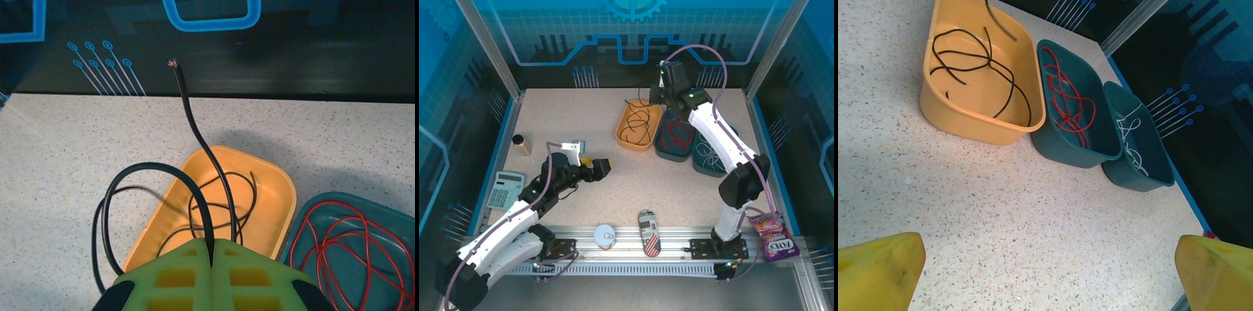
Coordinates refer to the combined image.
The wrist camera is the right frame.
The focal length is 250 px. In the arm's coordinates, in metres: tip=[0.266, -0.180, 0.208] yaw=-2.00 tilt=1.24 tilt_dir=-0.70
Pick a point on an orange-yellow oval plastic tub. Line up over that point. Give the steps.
Orange-yellow oval plastic tub: at (967, 126)
Spot straight below the gripper: (913, 306)
Error right in the picture ≈ -0.007 m (as if seen from straight overhead; perspective puts the point's pixel right of the landing spot)
Error up in the picture ≈ 0.181 m
Picture right, in the arm's axes = (cos(yaw), sin(yaw)) = (cos(-2.00), sin(-2.00)) = (-0.416, -0.909)
Picture up, in the arm's axes = (-sin(yaw), cos(yaw)) = (0.909, -0.416)
Move = error right × picture right + error up × picture up = -0.007 × (-0.416, -0.909) + 0.181 × (0.909, -0.416) = (0.167, -0.069) m
Target = tip + move = (0.266, -0.180) + (0.167, -0.069) = (0.433, -0.249) m
Length of the move = √(0.167² + (-0.069)²) = 0.181 m
Lined up before the move (within 0.02 m)? 0.181 ≥ 0.02, so no
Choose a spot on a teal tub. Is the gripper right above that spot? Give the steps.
Teal tub: at (1065, 152)
Spot straight below the gripper: (913, 306)
Error right in the picture ≈ 0.141 m
Error up in the picture ≈ 0.213 m
Picture right, in the arm's axes = (cos(yaw), sin(yaw)) = (cos(-2.00), sin(-2.00)) = (-0.416, -0.909)
Picture up, in the arm's axes = (-sin(yaw), cos(yaw)) = (0.909, -0.416)
Move = error right × picture right + error up × picture up = 0.141 × (-0.416, -0.909) + 0.213 × (0.909, -0.416) = (0.135, -0.217) m
Target = tip + move = (0.266, -0.180) + (0.135, -0.217) = (0.401, -0.397) m
Length of the move = √(0.135² + (-0.217)²) = 0.256 m
Lined up (within 0.02 m)? 0.256 ≥ 0.02, so no
